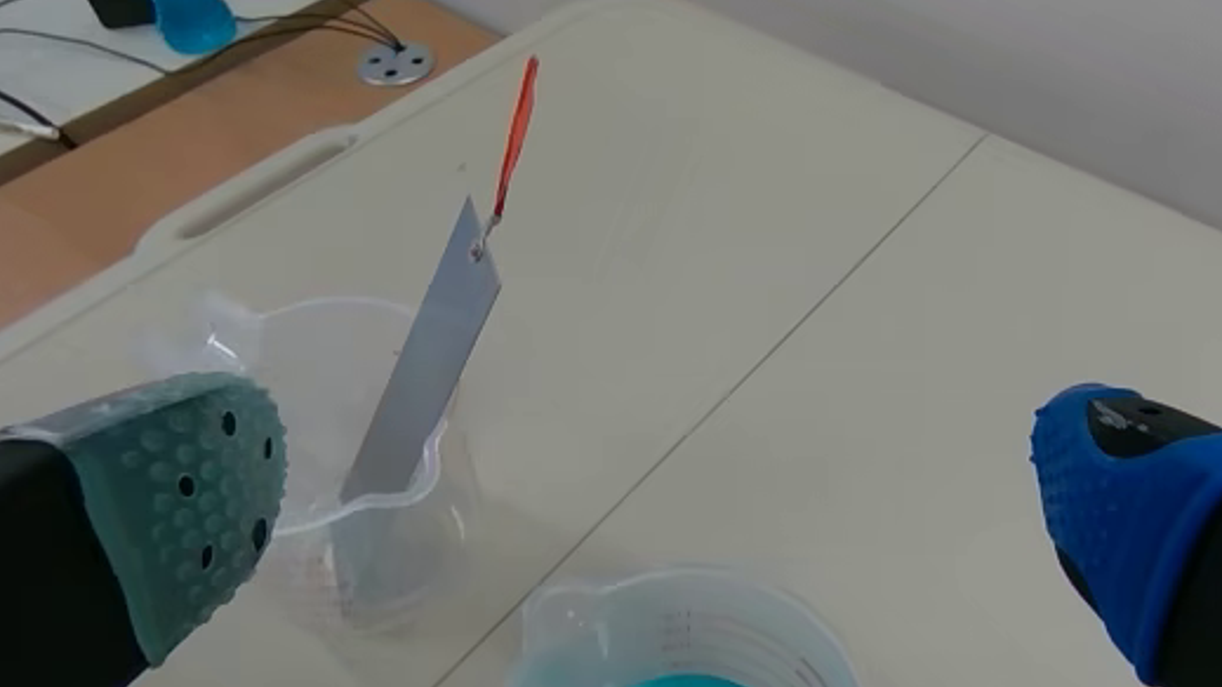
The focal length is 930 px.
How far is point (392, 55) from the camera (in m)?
0.92
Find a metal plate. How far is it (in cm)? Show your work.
Pixel: (382, 67)
Endpoints: (358, 67), (433, 62)
Size in the image = √((433 − 358)² + (67 − 62)²) = 75 px
Actual size ≈ 7.3 cm
Depth = focal length × actual size / size in the image = 930 × 7.3 / 75 = 90.5 cm
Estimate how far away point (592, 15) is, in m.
0.56
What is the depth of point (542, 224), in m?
0.45
